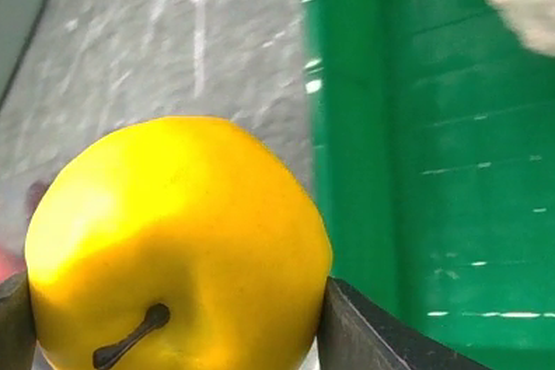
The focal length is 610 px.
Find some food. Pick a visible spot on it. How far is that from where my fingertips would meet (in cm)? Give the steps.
Where the fingertips would meet: at (182, 286), depth ≈ 14.9 cm
Food: at (180, 247), depth ≈ 12.4 cm
Ahead = object depth - fingertip depth = 12.4 - 14.9 = -2.5 cm
Right of the fingertips ≈ 0.0 cm
Down from the fingertips ≈ -1.1 cm
Total distance = √(ahead² + right² + down²) = √((-2.5)² + 0.0² + (-1.1)²) = 2.7 cm
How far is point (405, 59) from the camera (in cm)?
36.5
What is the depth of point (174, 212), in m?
0.124
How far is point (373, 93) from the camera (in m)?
0.362
